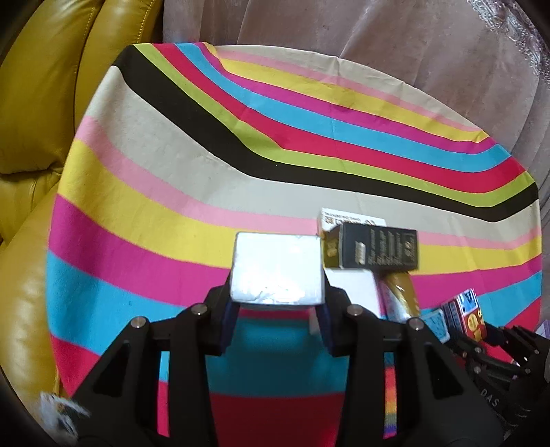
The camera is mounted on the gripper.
The estimated depth of the point at (115, 141) from the camera is 5 in.
Measured from the camera, the point at (258, 283) is 3 in away.
For the point at (300, 374) versus the point at (429, 255), the deeper object is the point at (429, 255).
From the lens, the point at (246, 54) is about 14 in away.
